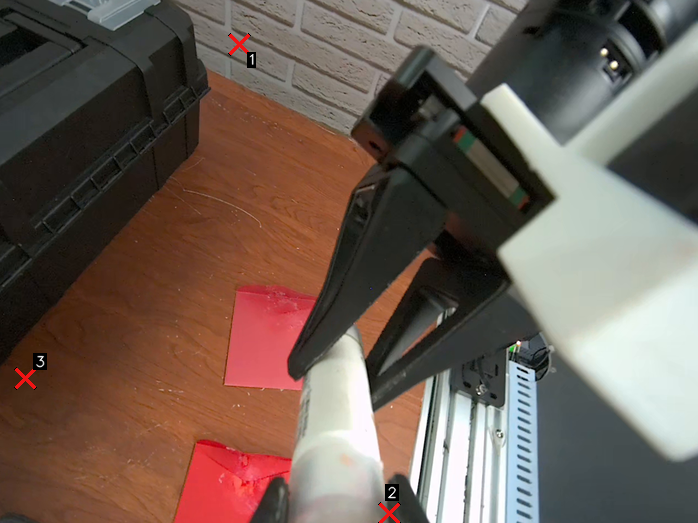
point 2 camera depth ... 72mm
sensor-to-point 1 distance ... 640mm
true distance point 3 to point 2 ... 424mm
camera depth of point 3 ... 345mm
